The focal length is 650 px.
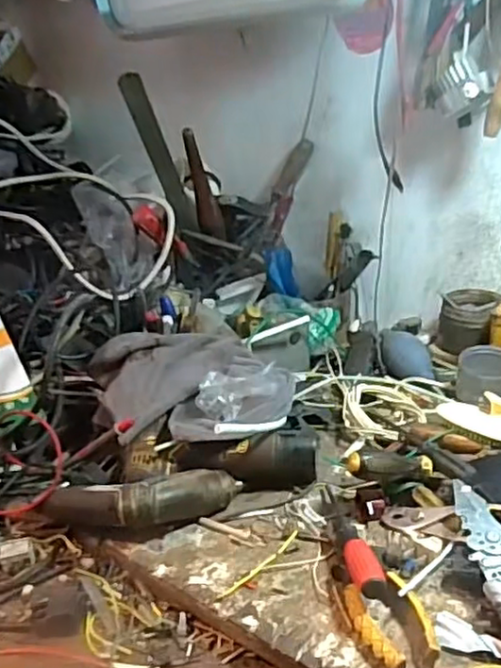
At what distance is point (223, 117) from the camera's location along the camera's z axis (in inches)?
44.54

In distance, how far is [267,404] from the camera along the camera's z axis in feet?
2.150

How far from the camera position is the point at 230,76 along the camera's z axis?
107.0 cm

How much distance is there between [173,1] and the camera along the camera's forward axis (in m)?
0.993

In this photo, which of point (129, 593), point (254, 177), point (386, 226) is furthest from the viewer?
point (254, 177)

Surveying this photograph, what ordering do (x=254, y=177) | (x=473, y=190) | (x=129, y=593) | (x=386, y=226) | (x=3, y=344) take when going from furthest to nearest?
1. (x=254, y=177)
2. (x=386, y=226)
3. (x=473, y=190)
4. (x=3, y=344)
5. (x=129, y=593)

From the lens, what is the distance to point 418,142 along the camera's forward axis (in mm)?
887

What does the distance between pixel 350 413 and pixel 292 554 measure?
0.208 metres

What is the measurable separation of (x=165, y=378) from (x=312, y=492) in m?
0.196

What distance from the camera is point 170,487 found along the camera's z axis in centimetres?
56.6

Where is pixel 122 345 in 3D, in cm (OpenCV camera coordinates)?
(-14.0, 1.7, 71.9)

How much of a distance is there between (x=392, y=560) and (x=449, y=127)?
567 millimetres

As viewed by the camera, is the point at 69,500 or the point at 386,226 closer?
the point at 69,500

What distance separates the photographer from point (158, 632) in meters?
0.508

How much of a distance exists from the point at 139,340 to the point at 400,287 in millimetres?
437

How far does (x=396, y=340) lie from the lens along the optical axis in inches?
32.89

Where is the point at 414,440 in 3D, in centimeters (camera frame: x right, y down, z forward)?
(16.9, 11.1, 65.6)

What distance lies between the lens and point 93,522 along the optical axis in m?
0.569

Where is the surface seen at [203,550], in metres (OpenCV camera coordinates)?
(-0.043, 0.196, 0.561)

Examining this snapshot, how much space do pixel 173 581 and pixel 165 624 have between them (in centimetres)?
3.6

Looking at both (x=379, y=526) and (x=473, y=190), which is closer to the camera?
(x=379, y=526)

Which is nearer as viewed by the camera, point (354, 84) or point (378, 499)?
point (378, 499)

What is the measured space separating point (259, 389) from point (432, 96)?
0.405m
